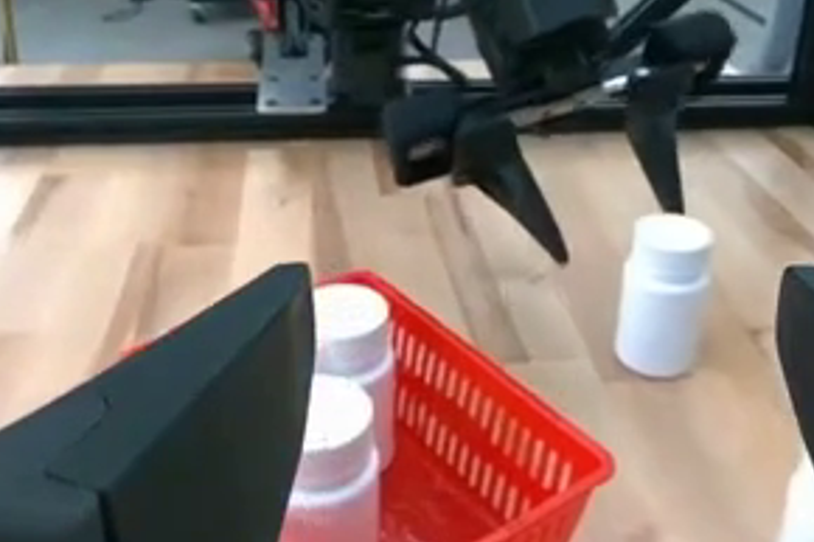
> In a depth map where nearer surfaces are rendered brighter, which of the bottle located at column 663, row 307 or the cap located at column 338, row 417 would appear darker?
the bottle
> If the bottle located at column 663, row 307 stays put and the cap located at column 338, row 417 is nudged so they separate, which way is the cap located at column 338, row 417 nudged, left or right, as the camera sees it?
left
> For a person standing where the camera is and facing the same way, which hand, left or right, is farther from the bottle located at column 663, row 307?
left
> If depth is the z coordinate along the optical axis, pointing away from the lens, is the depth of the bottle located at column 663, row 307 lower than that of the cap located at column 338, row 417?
no
